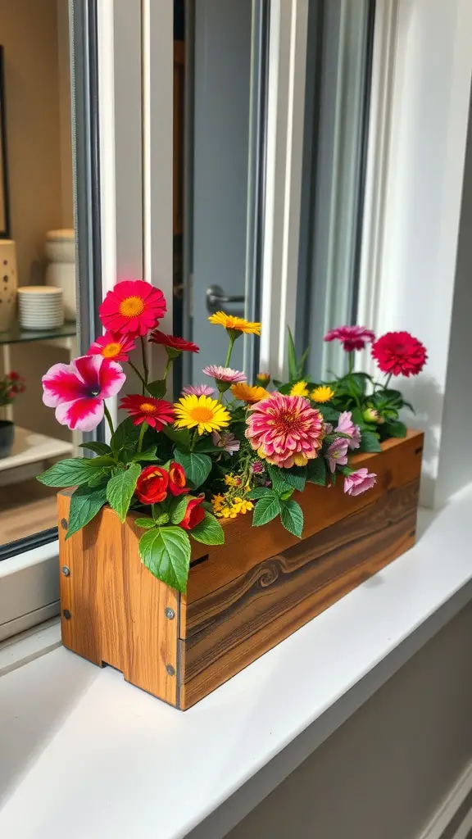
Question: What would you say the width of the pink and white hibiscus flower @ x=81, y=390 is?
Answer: 7.7 centimetres.

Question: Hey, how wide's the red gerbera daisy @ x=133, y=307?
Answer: 6.9 centimetres.

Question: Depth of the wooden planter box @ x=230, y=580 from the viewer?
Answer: 113.8 centimetres.

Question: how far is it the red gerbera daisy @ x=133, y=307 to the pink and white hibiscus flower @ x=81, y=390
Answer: 10.7 centimetres.

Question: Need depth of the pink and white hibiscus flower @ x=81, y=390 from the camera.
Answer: 109.4 centimetres.

